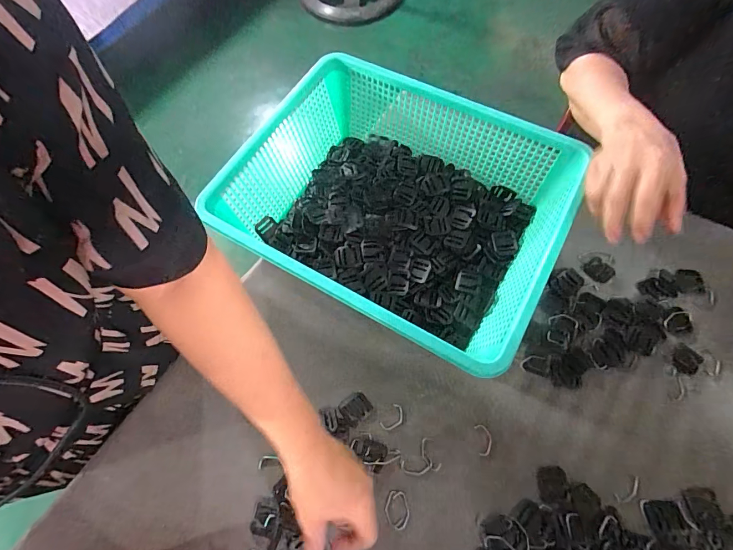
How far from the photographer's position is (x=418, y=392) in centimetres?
46.1

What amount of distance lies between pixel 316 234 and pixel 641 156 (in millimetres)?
378

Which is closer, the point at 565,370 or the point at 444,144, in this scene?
the point at 565,370

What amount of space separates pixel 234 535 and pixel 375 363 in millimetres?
240

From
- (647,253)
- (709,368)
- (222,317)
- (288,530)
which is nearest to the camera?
(222,317)

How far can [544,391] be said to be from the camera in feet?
1.501

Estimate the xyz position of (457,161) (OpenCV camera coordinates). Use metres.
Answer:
(0.132, -0.166, 0.546)

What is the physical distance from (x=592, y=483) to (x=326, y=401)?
1.015 feet

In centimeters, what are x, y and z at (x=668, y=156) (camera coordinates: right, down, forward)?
(29.1, -11.4, 36.2)

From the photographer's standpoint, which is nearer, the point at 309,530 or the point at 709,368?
the point at 309,530

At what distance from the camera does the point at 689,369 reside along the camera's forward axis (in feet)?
1.516

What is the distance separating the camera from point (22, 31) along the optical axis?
13.9cm

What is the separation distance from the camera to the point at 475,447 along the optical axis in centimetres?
43.2

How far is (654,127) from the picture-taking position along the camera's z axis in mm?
382

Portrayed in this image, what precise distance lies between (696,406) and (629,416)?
84 mm

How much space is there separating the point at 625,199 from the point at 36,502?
2.597ft

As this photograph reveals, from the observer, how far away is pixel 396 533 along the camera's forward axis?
403 mm

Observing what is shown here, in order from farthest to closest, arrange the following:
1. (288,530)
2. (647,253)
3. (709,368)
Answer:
(647,253), (709,368), (288,530)

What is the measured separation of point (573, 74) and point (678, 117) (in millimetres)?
149

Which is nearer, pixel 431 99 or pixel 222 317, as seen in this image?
pixel 222 317

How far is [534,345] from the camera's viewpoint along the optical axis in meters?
0.477

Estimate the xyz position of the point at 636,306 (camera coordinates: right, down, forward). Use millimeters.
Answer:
(354, 41, 493)

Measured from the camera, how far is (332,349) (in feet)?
1.573
